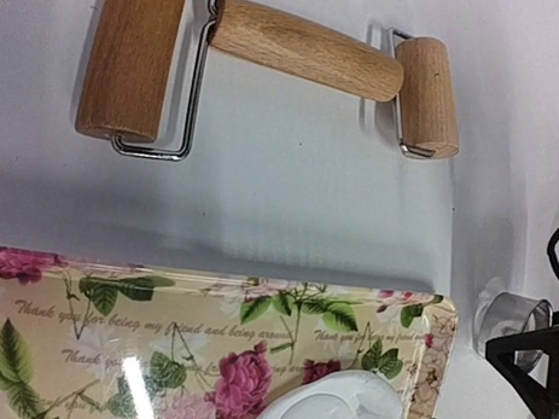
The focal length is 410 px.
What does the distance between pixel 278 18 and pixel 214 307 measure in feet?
0.394

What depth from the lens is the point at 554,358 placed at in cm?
18.4

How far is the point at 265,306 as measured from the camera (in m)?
0.181

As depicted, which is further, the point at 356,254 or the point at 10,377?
the point at 356,254

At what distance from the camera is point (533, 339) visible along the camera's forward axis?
0.205m

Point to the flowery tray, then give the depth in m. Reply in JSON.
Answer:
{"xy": [40, 350], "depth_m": 0.132}

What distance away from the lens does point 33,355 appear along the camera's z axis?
0.429 feet

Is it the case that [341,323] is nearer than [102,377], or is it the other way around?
[102,377]

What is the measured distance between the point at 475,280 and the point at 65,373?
0.259m

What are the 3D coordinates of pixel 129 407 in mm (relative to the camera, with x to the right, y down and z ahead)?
(-63, 81, 149)

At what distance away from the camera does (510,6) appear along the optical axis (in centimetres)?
28.6

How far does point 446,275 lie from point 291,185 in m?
0.131

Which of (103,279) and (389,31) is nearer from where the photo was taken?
(103,279)

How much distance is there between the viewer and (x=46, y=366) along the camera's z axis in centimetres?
13.3

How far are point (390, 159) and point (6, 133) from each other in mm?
184

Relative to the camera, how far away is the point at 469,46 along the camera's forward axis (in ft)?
0.831

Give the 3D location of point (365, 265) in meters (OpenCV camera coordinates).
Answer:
(0.045, 0.029, 0.213)

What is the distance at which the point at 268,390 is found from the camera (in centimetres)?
18.2
